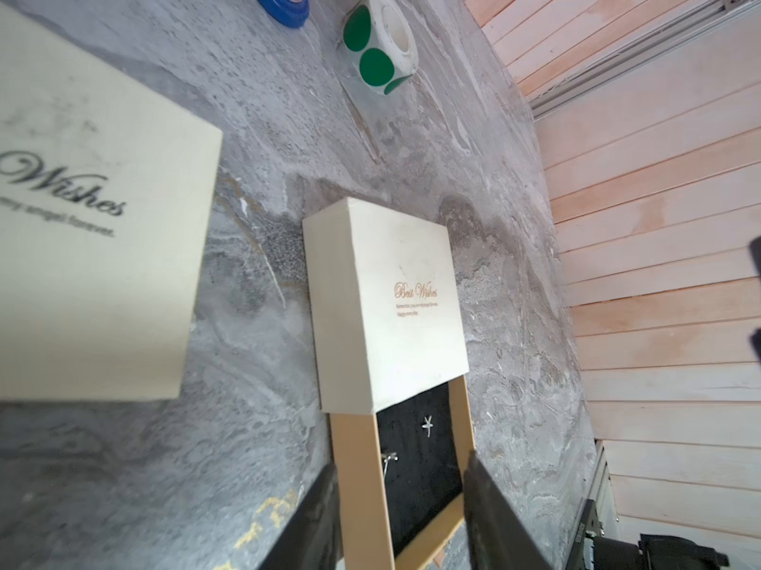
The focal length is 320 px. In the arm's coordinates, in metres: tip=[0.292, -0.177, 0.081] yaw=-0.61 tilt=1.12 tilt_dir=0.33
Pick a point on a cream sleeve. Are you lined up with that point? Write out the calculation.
Cream sleeve: pixel (388, 307)
Going straight down, the gripper lands at: (279, 456)
Gap right in the image ~ 0.027 m
Gap up in the image ~ 0.061 m
Image right, in the arm's axes = (cos(yaw), sin(yaw)) = (cos(-0.61), sin(-0.61)) = (0.820, -0.573)
Image up, in the arm's axes = (-sin(yaw), cos(yaw)) = (0.573, 0.820)
Move = gap right * image right + gap up * image up = 0.027 * (0.820, -0.573) + 0.061 * (0.573, 0.820) = (0.057, 0.035) m
New position = tip + move = (0.292, -0.177) + (0.057, 0.035) = (0.349, -0.142) m
Distance to move = sqrt(0.057**2 + 0.035**2) = 0.067 m
Lined up (within 0.02 m)? 0.067 >= 0.02, so no
